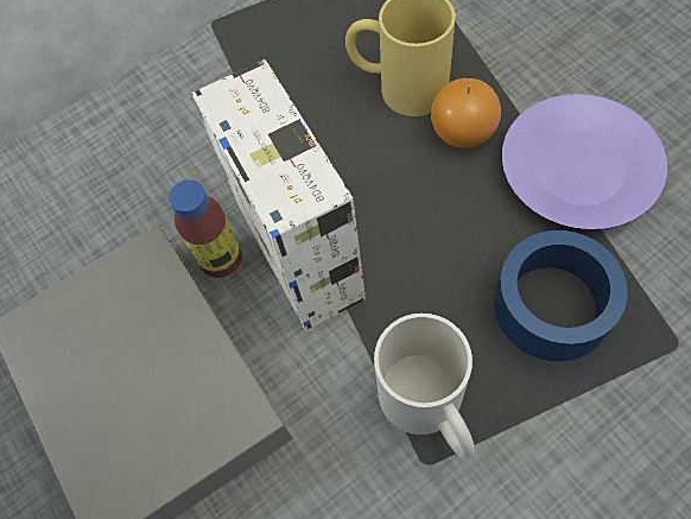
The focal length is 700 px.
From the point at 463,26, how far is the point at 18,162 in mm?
506

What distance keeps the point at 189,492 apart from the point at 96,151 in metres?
0.39

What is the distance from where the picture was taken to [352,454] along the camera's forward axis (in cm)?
59.0

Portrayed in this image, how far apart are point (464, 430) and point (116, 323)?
0.999ft

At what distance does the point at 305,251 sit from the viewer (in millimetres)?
512

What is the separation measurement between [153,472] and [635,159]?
0.52 m

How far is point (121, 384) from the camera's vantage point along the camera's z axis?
575mm

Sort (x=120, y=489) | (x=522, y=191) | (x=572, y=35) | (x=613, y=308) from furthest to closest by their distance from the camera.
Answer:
(x=572, y=35), (x=522, y=191), (x=613, y=308), (x=120, y=489)

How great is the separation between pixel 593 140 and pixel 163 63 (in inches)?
18.59

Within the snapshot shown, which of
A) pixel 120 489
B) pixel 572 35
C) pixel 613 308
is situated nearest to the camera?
pixel 120 489

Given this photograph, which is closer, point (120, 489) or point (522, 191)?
point (120, 489)

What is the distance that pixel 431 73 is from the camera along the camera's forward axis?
676mm

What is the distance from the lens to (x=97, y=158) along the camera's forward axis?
74.0cm

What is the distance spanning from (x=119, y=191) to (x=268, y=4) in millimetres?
286

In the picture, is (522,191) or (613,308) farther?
(522,191)

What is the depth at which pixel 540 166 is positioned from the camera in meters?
0.69

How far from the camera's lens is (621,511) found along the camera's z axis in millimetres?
556

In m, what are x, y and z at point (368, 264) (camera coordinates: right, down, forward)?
(0.022, 0.005, 0.664)

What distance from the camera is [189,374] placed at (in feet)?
1.89

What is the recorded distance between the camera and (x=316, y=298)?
59.1 centimetres

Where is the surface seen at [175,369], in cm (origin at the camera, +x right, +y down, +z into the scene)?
(-14.1, 9.1, 57.7)

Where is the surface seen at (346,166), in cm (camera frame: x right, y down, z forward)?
(0.1, -9.4, 71.2)
